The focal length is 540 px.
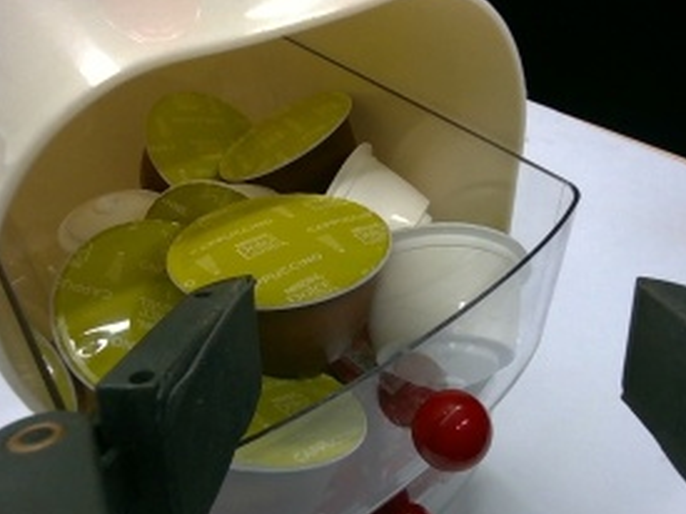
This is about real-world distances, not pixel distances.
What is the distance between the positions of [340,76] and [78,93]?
133 mm

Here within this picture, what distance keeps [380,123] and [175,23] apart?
0.10 m

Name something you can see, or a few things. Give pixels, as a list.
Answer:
- red knob (452, 430)
- clear drawer (522, 273)

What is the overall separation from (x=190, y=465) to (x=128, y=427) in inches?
0.43

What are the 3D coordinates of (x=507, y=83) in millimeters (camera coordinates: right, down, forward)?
(42, -44, 135)

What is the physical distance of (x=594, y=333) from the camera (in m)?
0.30

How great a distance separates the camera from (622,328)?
301mm

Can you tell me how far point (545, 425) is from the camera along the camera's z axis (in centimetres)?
25.9

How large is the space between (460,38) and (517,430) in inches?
7.80

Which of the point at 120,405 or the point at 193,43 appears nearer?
the point at 120,405

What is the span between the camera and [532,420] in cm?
26.2

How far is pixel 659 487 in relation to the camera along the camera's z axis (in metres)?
0.23

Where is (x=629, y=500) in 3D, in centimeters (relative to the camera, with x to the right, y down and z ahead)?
(12.7, 10.8, 22.4)

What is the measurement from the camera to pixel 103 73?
70 mm

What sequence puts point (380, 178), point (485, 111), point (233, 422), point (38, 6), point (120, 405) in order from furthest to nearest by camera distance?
point (380, 178), point (485, 111), point (38, 6), point (233, 422), point (120, 405)

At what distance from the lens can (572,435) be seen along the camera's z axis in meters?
0.25

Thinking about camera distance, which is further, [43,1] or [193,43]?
[43,1]

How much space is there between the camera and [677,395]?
0.261ft
